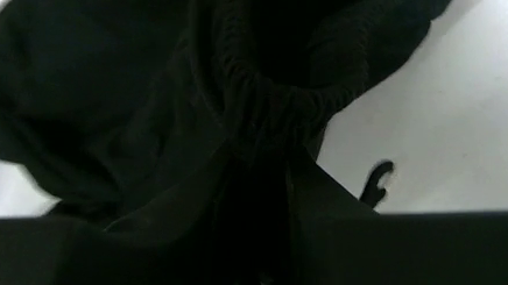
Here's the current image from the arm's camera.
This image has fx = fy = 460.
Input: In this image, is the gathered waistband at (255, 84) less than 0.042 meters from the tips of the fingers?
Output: yep
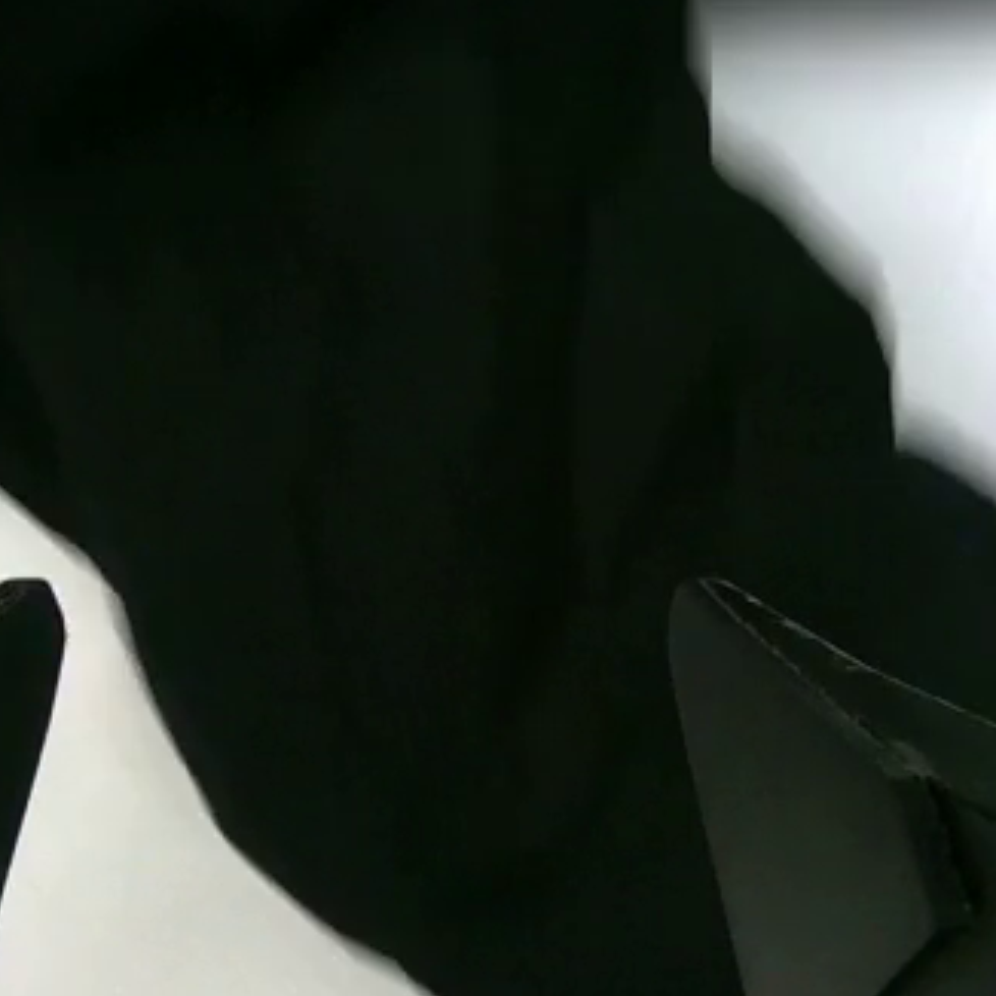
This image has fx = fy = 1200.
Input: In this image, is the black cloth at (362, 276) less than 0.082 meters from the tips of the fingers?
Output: nope
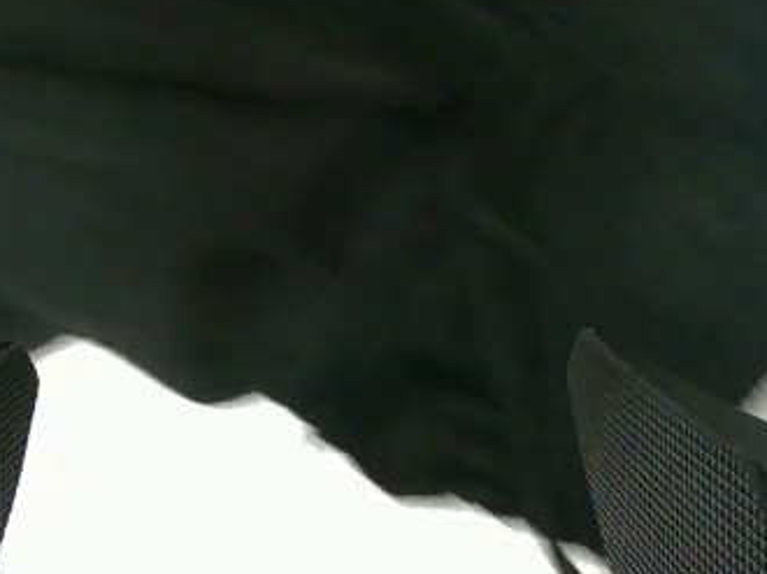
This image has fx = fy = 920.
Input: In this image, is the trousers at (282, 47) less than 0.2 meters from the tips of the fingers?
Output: yep
